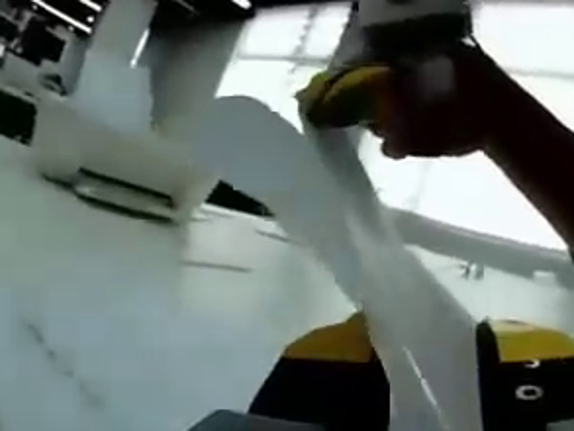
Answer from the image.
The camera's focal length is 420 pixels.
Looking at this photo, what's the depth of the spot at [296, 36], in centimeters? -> It's roughly 418.5 centimeters from the lens.
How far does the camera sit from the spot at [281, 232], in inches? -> I'd say 52.3 inches.
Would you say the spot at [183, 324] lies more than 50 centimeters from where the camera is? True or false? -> False
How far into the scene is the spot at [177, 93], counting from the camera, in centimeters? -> I'd estimate 577.6 centimeters.
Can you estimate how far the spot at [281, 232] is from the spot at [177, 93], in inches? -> Close to 198.9 inches.
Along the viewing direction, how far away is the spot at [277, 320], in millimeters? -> It's 497 millimeters away.
